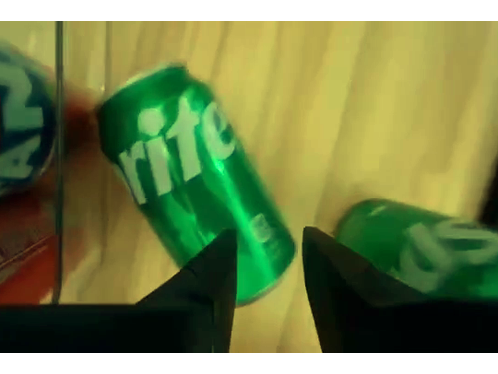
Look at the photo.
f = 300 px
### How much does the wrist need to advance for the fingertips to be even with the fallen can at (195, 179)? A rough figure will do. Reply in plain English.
About 3 cm, forward only.

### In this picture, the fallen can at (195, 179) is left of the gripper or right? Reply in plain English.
Left.

